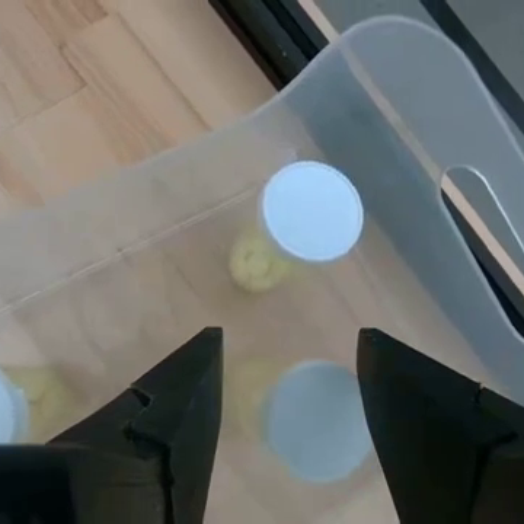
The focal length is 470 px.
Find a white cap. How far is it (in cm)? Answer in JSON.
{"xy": [310, 203], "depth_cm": 11.9}
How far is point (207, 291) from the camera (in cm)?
17.4
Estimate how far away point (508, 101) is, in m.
1.322
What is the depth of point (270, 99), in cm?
19.2
